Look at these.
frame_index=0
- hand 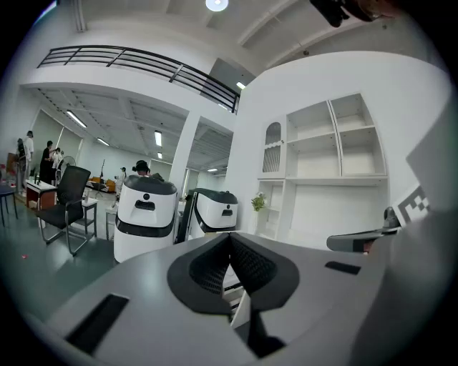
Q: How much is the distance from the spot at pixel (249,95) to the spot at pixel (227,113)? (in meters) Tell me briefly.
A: About 0.67 m.
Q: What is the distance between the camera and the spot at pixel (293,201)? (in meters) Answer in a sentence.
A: The camera is 0.89 m from the spot at pixel (293,201).
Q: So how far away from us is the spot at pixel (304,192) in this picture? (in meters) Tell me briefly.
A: 0.86 m from the camera.
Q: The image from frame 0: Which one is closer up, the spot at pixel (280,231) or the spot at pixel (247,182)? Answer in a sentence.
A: The spot at pixel (280,231) sits closer.
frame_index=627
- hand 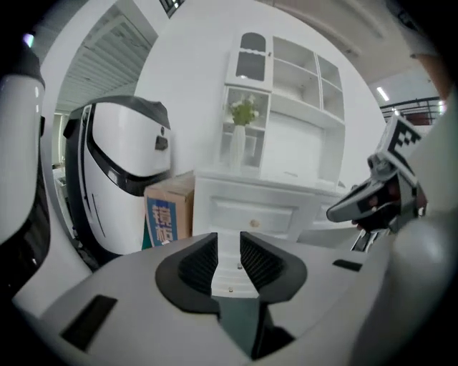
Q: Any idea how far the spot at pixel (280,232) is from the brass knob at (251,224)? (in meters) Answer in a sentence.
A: I'd say 0.12 m.
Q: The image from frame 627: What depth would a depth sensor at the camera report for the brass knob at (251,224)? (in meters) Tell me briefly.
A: Approximately 0.33 m.
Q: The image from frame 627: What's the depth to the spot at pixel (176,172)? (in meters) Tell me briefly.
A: 0.92 m, roughly.
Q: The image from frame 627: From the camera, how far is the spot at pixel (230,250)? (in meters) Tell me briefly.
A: Close to 0.37 m.
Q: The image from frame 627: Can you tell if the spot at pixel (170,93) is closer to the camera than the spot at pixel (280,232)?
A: No
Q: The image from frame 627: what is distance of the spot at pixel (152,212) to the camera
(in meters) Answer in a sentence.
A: The depth is 0.32 m.
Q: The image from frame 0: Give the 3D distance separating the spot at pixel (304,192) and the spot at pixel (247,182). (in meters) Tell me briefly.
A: Roughly 0.80 m in a straight line.
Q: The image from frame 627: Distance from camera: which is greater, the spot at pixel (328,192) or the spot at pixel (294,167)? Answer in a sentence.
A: The spot at pixel (294,167) is deeper.
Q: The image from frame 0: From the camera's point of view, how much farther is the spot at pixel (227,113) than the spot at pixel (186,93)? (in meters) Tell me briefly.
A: Approximately 0.52 m.
